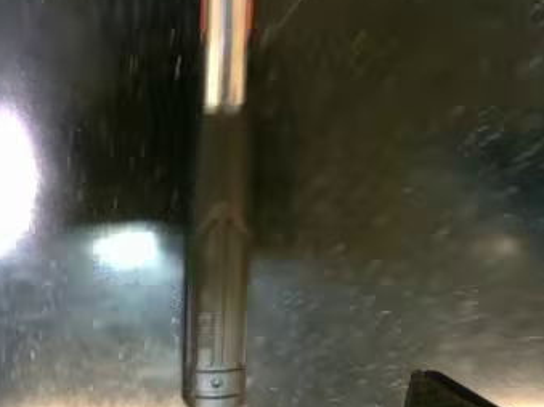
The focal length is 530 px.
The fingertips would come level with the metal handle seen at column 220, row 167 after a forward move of 8.0 cm.
